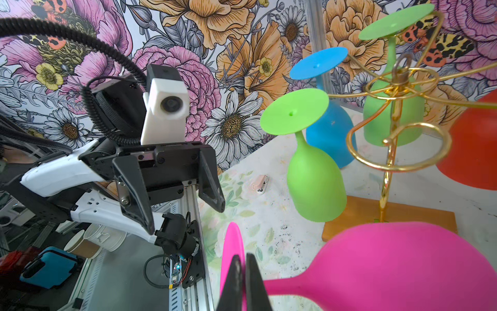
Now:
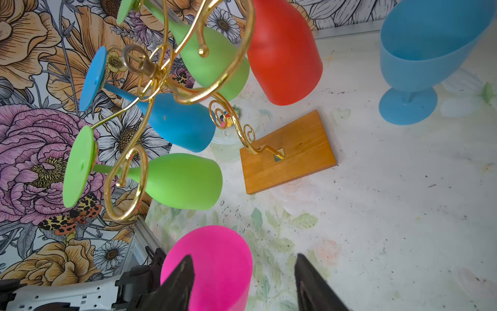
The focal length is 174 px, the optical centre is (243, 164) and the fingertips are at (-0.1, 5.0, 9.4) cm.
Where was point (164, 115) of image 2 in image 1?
[332, 121]
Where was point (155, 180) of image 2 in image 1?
[310, 162]
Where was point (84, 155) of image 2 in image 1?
[298, 106]
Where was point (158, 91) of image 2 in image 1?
[398, 98]
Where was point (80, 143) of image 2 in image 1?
[300, 96]
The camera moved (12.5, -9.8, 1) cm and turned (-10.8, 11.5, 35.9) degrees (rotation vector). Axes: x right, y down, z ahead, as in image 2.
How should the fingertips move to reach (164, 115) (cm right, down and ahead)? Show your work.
Same point in image 1: (332, 121)
Lens distortion: small
With the camera's turn undone = (332, 121) rotated by (10.8, -11.5, -35.9) degrees = (247, 54)
Parallax in x = 247 - 164 = 83 px
Pixels from centre = 247 - 243 = 4 px
Depth = (focal length * move right - pixels from centre * move ahead) / parallax = (174 * 12.5 - 4 * 1) / 83 = (2175 - 4) / 83 = 2171 / 83 = 26.2 cm
Right of the camera ~ -11.9 cm
Down from the camera ~ -7.0 cm
Offset = (right, down, depth) - fingertips = (-11.9, -7.0, 26.2) - (-0.1, 5.0, 9.4) = (-11.8, -12.0, 16.8) cm
Between the fingers? no
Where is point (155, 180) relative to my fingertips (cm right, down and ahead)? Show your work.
Same point in image 1: (310, 162)
Lens distortion: small
With the camera's turn undone = (310, 162) rotated by (10.8, -11.5, -35.9) degrees = (253, 103)
Parallax in x = 253 - 155 = 98 px
Pixels from centre = 253 - 243 = 10 px
Depth = (focal length * move right - pixels from centre * move ahead) / parallax = (174 * 12.5 - 10 * 1) / 98 = (2175 - 10) / 98 = 2165 / 98 = 22.1 cm
Right of the camera ~ -11.2 cm
Down from the camera ~ 1.8 cm
Offset = (right, down, depth) - fingertips = (-11.2, 1.8, 22.1) - (-0.1, 5.0, 9.4) = (-11.1, -3.2, 12.7) cm
Between the fingers? no
